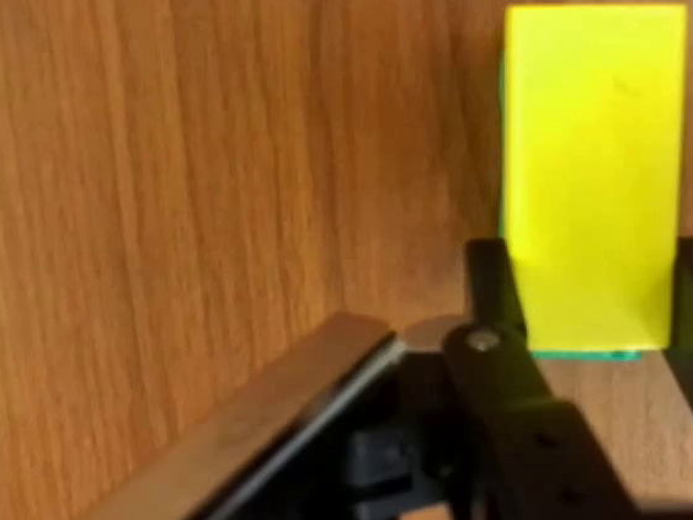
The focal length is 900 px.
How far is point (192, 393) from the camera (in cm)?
21.3
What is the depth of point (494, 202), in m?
0.20
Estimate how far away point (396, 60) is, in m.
0.20
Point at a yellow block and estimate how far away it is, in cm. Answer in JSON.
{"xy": [595, 147], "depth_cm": 15.1}
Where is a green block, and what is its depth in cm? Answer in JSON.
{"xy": [587, 346], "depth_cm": 15.9}
